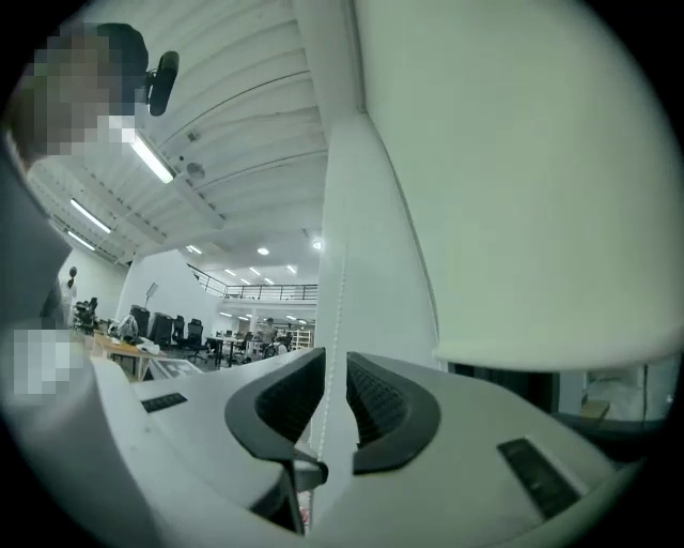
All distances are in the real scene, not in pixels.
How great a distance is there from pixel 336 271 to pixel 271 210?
2.002 meters

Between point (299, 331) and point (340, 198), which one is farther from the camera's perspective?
point (299, 331)

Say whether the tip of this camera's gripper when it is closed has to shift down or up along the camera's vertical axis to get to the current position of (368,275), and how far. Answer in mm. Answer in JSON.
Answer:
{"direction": "up", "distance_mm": 47}

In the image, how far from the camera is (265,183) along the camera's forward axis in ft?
5.150

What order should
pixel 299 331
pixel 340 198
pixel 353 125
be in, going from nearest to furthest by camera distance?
pixel 340 198, pixel 353 125, pixel 299 331

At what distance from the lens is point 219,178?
1420mm

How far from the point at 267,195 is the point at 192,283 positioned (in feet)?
13.676

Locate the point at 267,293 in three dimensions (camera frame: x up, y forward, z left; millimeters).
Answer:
(-552, 4035, 1830)

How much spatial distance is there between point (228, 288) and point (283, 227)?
3.693 metres

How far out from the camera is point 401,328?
0.270m

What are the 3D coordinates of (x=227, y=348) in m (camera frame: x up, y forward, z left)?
(-2.072, 3.684, 3.019)

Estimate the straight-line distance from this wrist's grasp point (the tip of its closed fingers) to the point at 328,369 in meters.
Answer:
0.194

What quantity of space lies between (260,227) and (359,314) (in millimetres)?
2068

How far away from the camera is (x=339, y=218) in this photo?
395 mm

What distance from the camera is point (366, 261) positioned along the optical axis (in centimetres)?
33.5

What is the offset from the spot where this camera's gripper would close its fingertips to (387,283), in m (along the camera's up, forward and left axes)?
(0.033, 0.202, -0.106)

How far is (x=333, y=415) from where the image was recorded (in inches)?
8.87

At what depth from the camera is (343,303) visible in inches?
12.07

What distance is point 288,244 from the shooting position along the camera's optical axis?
3143mm

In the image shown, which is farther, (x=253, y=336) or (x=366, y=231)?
(x=253, y=336)

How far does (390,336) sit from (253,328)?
4.271 meters

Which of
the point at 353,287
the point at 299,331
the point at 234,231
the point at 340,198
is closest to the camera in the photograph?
the point at 353,287

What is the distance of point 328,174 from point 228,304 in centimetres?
480.2

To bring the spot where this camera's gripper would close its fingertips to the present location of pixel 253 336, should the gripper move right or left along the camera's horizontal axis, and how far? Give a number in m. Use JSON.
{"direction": "left", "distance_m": 2.091}

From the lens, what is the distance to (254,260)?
11.352 feet

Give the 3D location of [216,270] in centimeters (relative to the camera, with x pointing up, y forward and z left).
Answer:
(7.1, 383.2, 332.0)

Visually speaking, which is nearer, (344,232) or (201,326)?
(344,232)
